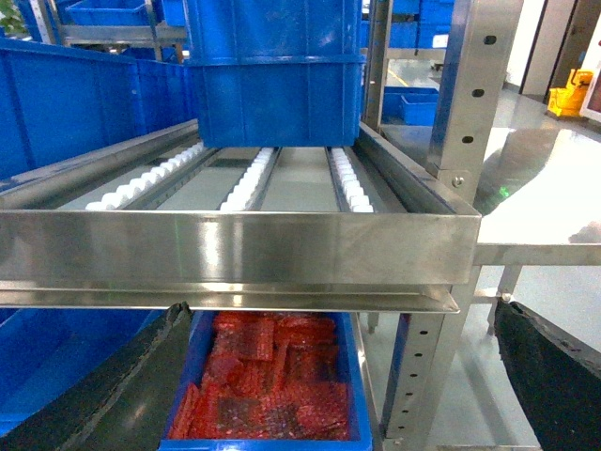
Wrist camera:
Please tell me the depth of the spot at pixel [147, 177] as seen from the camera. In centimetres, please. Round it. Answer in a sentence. The spot at pixel [147, 177] is at a depth of 55 cm.
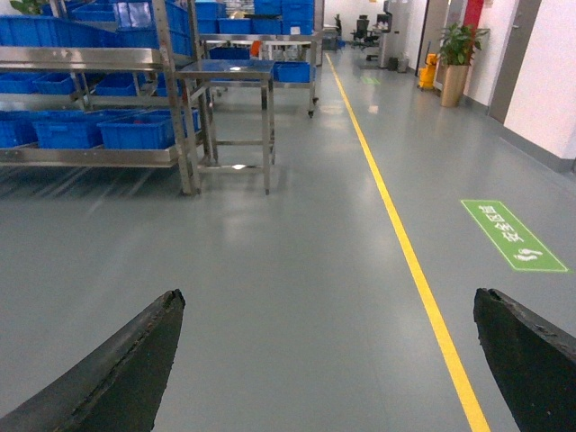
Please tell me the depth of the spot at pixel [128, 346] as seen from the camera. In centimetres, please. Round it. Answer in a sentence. The spot at pixel [128, 346] is at a depth of 8 cm.
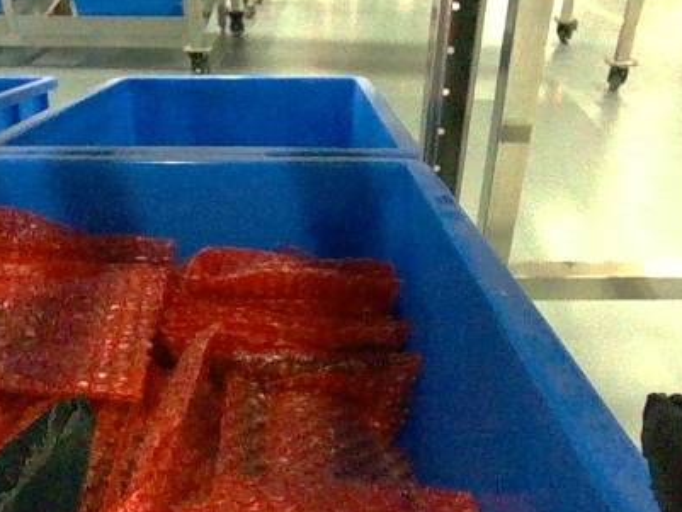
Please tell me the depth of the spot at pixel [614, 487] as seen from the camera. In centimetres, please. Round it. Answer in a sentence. The spot at pixel [614, 487] is at a depth of 17 cm.
